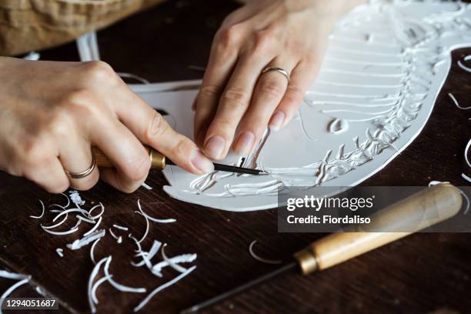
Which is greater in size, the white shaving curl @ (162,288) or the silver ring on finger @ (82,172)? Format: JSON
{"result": "white shaving curl"}
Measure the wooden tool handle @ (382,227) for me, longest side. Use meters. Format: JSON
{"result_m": 0.098}
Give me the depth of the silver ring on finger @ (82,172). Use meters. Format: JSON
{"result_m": 0.424}
